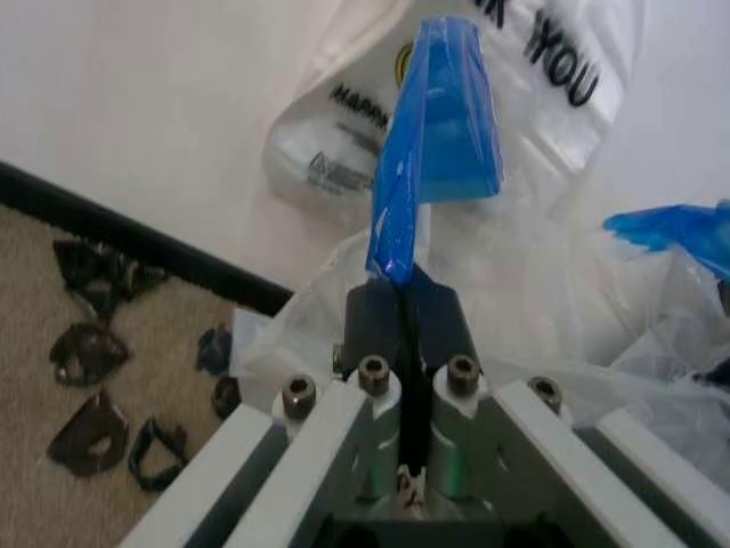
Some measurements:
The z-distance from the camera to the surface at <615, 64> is 373 millimeters.
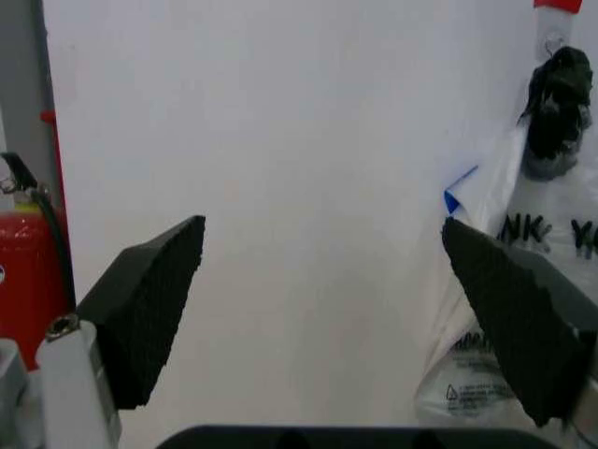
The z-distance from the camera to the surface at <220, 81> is 481 millimeters.
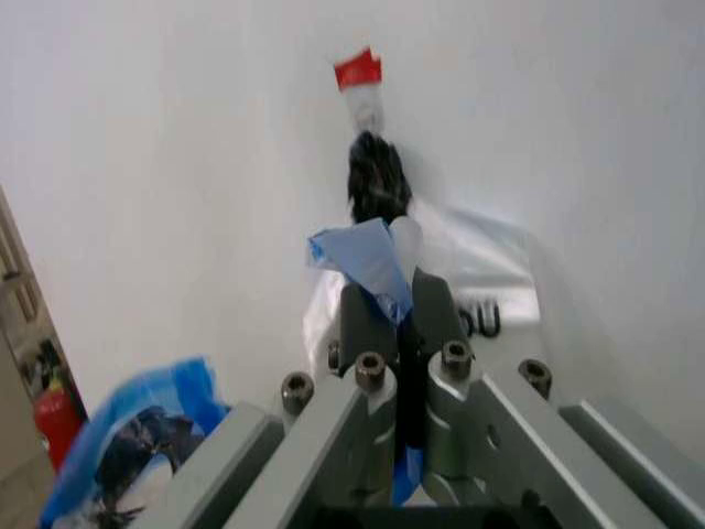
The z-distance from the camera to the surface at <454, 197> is 438 millimeters.
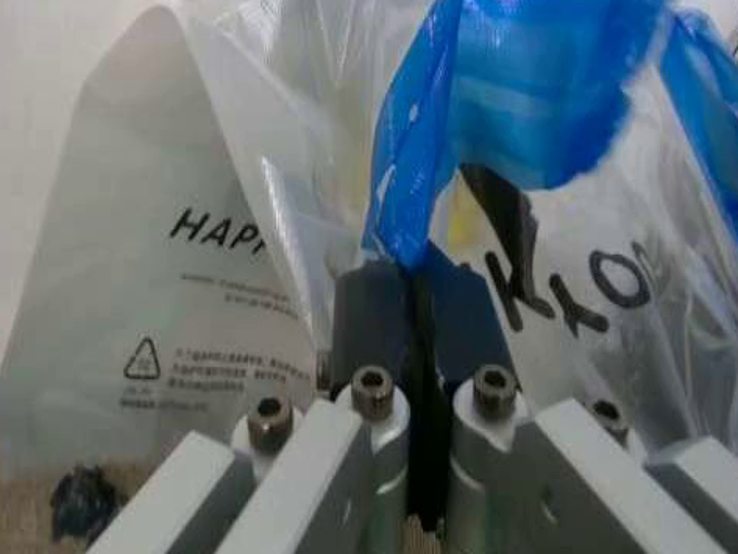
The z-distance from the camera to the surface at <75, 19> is 359 millimeters.
